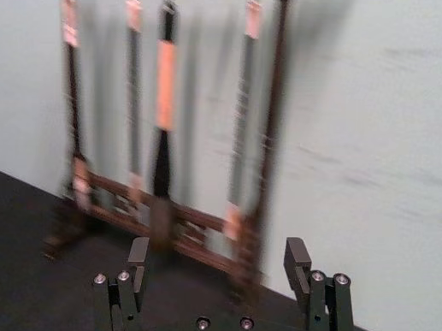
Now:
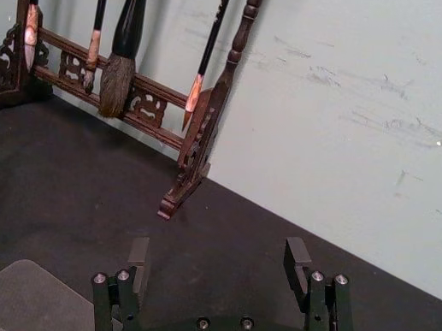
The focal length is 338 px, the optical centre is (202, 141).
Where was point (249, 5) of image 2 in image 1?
[261, 134]
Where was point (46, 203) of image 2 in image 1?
out of view
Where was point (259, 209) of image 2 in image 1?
hidden
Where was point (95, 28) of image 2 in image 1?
[132, 173]
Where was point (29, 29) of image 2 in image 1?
[78, 179]
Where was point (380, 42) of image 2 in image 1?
[406, 139]
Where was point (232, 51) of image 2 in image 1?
[259, 178]
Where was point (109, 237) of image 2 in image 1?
out of view
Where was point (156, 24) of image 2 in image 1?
[187, 150]
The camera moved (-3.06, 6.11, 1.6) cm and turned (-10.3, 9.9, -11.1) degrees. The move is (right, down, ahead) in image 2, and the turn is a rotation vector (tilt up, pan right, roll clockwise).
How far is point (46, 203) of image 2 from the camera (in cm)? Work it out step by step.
In image 1: out of view, so can't triangulate
Depth ≈ 30.4 cm
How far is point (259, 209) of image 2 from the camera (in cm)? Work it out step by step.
In image 1: hidden, so can't triangulate
Depth ≈ 39.1 cm
